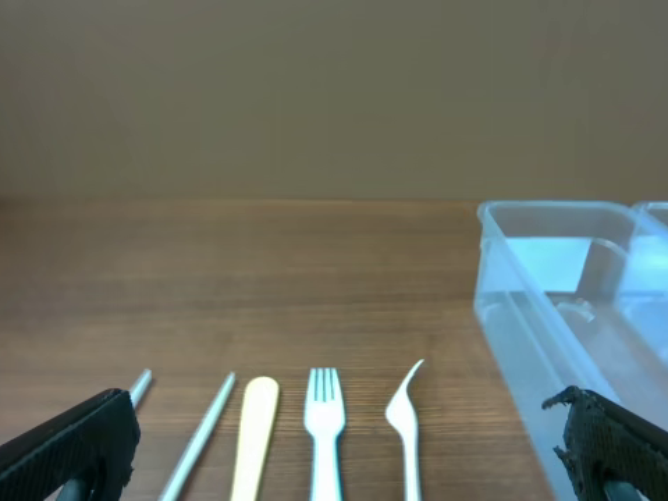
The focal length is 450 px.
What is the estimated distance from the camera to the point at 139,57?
0.541 m

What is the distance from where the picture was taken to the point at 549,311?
249 millimetres

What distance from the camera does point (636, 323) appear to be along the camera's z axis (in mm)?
384

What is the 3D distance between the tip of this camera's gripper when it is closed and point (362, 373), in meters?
0.255

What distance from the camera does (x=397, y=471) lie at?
27.1cm

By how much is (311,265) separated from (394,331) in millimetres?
132

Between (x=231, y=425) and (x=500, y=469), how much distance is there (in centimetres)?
17.4

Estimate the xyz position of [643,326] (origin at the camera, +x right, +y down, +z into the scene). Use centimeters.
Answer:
(26.6, 6.5, 37.3)

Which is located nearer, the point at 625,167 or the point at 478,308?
the point at 478,308

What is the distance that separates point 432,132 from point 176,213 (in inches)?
13.60

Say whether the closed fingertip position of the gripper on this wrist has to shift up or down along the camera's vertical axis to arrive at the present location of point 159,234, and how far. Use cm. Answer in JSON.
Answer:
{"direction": "up", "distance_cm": 5.3}

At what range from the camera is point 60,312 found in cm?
41.0

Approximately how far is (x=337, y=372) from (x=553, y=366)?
0.158 meters

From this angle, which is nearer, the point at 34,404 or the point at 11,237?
the point at 34,404

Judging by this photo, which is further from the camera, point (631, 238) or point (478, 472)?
point (631, 238)

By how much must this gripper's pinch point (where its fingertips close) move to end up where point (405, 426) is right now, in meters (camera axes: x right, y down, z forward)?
(0.044, 0.083, 0.202)

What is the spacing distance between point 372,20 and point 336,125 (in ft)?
0.424

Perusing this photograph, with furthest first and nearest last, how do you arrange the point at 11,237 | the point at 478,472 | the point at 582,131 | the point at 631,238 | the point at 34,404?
the point at 582,131 → the point at 11,237 → the point at 631,238 → the point at 34,404 → the point at 478,472

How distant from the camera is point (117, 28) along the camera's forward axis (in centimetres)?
52.5

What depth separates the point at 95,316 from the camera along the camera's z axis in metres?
0.404

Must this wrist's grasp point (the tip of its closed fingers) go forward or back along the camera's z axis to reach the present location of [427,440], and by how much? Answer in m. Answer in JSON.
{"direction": "forward", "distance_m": 0.195}

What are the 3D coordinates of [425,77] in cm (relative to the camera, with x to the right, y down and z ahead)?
(11.2, -21.1, 54.6)

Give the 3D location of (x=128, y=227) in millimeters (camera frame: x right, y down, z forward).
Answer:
(-247, -28, 555)

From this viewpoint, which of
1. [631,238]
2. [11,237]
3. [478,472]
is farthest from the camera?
[11,237]

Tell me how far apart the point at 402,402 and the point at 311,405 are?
0.210 ft

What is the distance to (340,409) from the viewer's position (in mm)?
308

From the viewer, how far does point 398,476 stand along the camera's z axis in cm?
26.8
